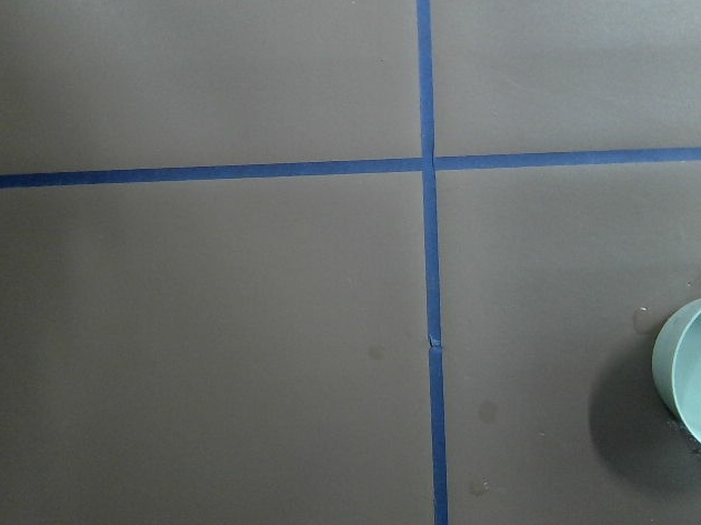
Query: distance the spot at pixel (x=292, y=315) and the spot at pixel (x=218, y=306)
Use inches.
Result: Roughly 2.2 inches.
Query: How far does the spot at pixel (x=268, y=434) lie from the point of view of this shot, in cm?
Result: Roughly 38.2 centimetres.
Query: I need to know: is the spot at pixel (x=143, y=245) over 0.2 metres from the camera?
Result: Yes.
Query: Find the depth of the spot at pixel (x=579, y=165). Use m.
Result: Somewhere near 0.380 metres.
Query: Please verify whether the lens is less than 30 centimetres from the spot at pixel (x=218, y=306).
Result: No.
